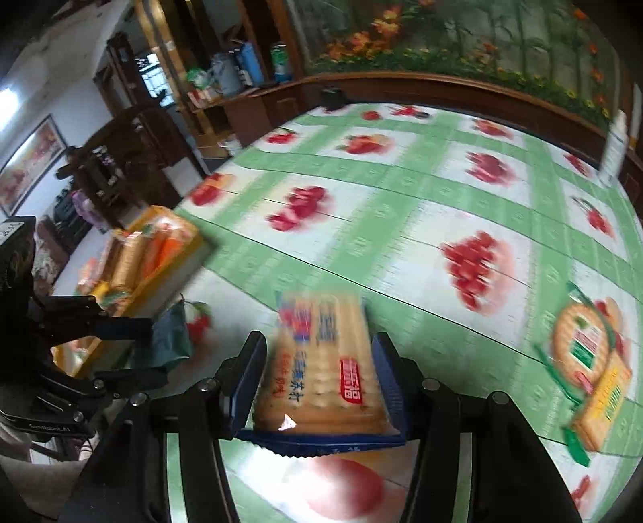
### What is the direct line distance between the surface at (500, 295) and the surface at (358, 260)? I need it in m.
Approx. 0.139m.

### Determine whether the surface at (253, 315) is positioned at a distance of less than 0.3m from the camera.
Yes.

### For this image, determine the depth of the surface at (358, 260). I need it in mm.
Approx. 233mm.

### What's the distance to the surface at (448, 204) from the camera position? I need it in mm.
Approx. 249mm.

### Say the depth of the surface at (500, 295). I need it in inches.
Approx. 6.8in.

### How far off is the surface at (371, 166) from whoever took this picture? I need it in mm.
Approx. 327mm.

